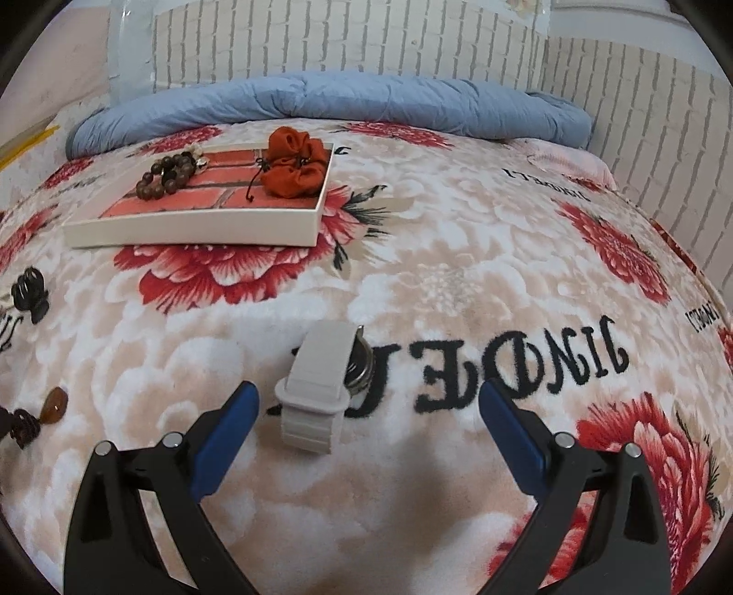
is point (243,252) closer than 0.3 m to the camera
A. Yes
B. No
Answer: A
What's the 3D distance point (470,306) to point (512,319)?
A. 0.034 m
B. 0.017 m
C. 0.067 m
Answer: A
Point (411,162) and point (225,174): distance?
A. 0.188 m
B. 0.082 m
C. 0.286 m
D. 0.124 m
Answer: C
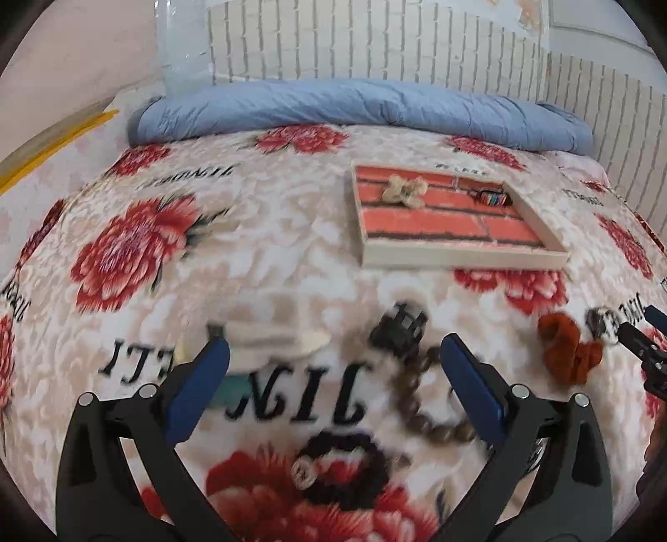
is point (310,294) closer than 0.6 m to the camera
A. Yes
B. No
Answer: A
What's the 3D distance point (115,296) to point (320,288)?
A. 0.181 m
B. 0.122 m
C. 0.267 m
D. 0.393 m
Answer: C
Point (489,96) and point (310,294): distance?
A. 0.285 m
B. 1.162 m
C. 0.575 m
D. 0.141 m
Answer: B
